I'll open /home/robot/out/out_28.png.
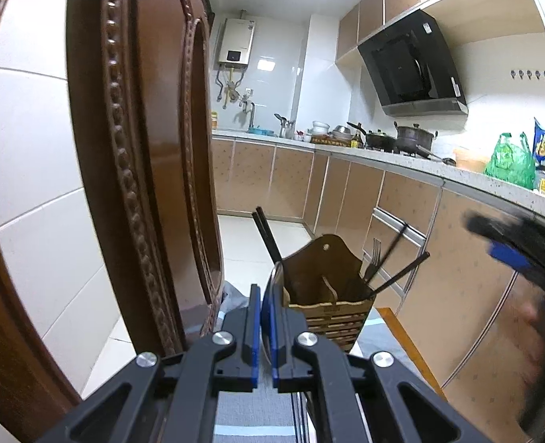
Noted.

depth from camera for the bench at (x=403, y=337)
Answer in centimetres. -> Estimated at 41.5 cm.
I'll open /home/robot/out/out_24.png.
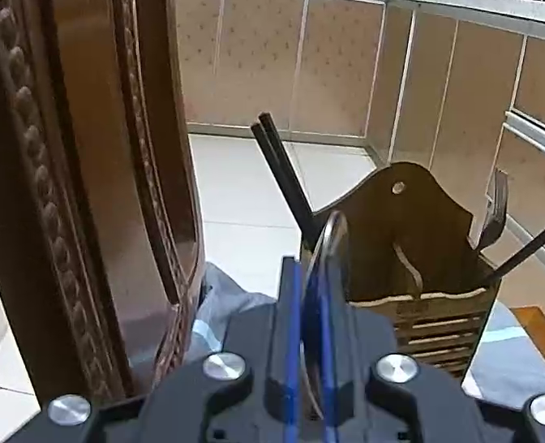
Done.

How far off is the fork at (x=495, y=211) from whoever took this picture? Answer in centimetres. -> The camera is 35.9 cm from the fork at (x=495, y=211).
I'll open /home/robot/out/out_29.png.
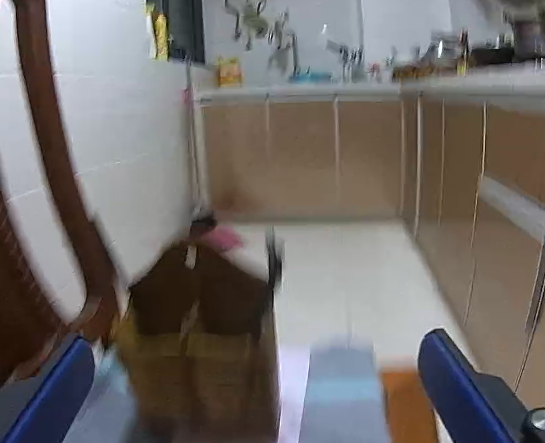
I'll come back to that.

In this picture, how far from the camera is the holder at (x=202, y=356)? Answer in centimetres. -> Depth: 32.6 cm.
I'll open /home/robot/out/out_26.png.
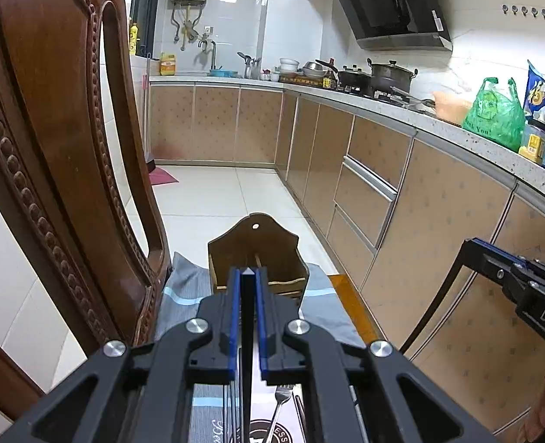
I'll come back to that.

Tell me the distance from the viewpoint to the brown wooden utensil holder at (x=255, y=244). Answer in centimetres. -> About 40.5 cm from the camera.
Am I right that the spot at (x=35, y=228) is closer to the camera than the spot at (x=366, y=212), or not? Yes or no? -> yes
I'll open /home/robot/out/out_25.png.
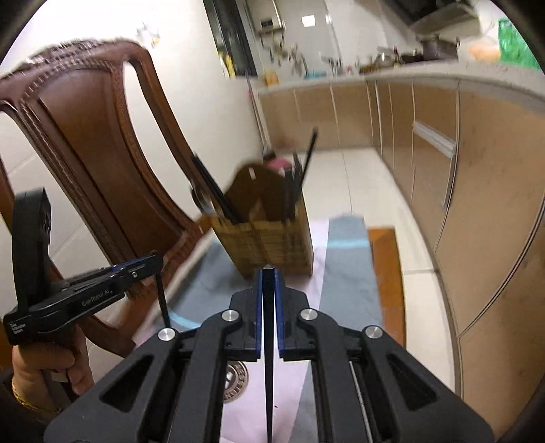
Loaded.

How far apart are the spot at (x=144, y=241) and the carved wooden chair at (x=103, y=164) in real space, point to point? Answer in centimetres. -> That's roughly 15.4 cm.
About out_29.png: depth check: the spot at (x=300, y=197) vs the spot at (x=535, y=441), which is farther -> The farther one is the spot at (x=300, y=197).
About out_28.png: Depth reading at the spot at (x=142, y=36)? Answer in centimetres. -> I'd say 11.9 cm.
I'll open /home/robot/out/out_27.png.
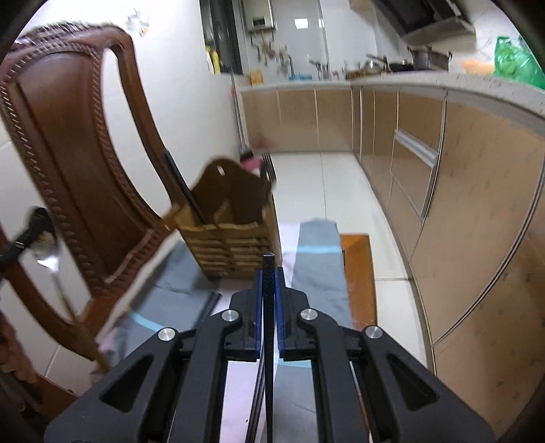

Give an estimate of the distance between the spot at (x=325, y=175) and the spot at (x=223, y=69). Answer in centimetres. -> The distance is about 133.5 cm.
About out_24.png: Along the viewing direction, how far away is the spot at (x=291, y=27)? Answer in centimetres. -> It's 210.4 cm away.
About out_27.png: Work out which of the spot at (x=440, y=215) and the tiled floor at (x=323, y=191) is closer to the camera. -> The closer one is the spot at (x=440, y=215).
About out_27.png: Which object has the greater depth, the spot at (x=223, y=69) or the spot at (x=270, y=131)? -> The spot at (x=270, y=131) lies farther out.
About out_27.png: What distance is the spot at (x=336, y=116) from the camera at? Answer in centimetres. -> That's 183.8 cm.
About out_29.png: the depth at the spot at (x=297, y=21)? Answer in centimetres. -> 245.4 cm from the camera.
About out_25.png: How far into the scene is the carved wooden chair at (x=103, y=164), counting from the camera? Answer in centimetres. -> Estimated at 25.4 cm.
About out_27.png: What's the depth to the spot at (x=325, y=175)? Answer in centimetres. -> About 164.6 cm from the camera.
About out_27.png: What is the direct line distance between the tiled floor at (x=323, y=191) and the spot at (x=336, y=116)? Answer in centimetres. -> About 97.0 cm, straight-line.
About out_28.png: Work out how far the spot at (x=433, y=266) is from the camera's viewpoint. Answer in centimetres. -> Depth: 72.5 cm.
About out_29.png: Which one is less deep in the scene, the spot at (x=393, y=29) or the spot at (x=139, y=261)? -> The closer one is the spot at (x=139, y=261).
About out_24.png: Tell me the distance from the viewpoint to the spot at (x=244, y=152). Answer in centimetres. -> It's 218.4 cm away.
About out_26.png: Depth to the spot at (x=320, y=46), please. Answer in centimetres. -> It's about 204.3 cm away.
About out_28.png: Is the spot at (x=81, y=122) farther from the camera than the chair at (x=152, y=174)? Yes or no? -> no
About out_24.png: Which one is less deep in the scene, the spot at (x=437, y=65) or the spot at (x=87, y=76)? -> It's the spot at (x=87, y=76).
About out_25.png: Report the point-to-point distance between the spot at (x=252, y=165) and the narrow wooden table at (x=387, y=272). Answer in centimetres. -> Around 29.3 cm, point to point.
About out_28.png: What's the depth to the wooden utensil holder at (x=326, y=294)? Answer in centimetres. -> 33.6 cm or so.
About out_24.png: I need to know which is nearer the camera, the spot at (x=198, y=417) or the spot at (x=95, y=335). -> The spot at (x=198, y=417) is nearer.
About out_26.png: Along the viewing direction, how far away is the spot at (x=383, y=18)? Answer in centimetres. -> That's 118.8 cm.
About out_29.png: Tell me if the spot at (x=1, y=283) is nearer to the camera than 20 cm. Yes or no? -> no
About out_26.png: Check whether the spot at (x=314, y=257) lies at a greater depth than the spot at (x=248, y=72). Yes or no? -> no
